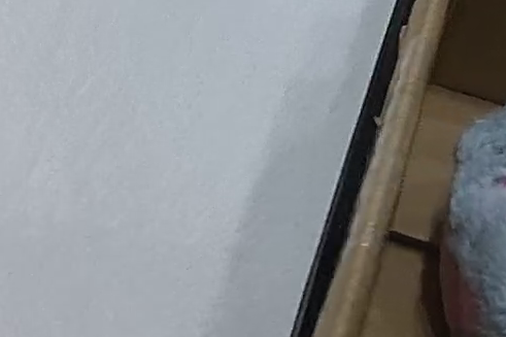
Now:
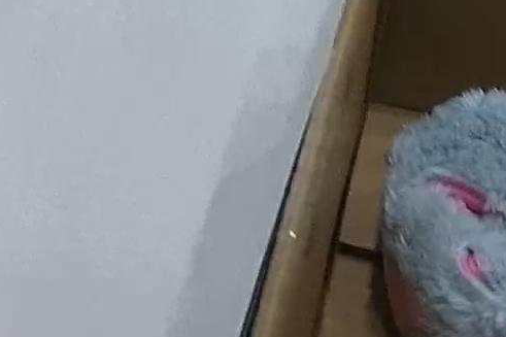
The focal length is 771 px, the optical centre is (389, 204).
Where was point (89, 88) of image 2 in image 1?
[118, 54]
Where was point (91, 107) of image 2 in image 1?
[120, 75]
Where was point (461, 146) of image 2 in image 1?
out of view
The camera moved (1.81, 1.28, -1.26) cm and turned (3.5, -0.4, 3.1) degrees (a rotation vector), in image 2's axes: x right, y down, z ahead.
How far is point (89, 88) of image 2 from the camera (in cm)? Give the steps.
Match in image 1: (118, 54)
Lens distortion: too large to triangulate
Depth ≈ 29.9 cm
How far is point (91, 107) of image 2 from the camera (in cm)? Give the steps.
Match in image 1: (120, 75)
Lens distortion: too large to triangulate
Depth ≈ 29.3 cm
